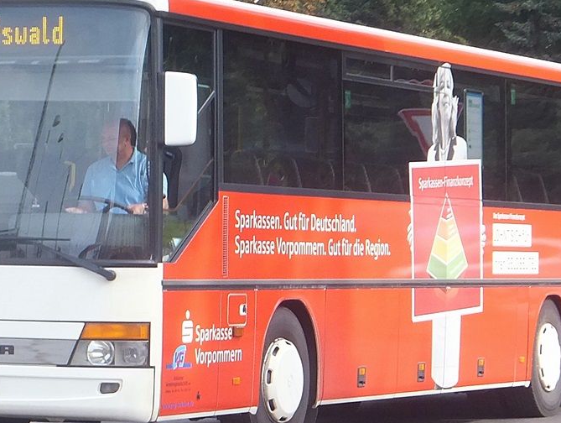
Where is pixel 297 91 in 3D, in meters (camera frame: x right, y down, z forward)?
(0.12, -0.88, 12.33)

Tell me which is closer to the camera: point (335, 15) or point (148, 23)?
point (148, 23)

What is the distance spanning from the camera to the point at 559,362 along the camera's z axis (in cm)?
1656

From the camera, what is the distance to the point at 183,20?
10998 mm

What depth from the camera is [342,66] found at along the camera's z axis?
12993mm

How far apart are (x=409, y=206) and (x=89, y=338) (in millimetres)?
4168

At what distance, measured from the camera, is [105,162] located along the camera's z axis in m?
10.6

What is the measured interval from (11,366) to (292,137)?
288 cm

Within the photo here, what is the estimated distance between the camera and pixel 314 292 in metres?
12.4

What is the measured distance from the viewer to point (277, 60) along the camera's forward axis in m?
12.1

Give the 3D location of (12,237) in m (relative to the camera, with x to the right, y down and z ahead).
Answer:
(-1.70, 0.16, 10.61)

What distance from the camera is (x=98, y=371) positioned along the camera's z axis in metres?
10.5

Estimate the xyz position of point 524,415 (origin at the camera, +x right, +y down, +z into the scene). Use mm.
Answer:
(2312, 1928, 16170)

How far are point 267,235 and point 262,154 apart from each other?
0.57 metres

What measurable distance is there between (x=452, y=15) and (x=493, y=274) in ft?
181

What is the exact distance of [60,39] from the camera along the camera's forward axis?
1071cm

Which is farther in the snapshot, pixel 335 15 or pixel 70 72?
pixel 335 15

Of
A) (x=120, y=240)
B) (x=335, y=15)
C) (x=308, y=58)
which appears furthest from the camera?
(x=335, y=15)

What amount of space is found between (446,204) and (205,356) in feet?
13.4

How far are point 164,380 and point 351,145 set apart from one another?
316cm

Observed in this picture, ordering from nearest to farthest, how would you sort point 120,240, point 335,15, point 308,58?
1. point 120,240
2. point 308,58
3. point 335,15

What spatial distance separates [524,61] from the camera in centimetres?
1616
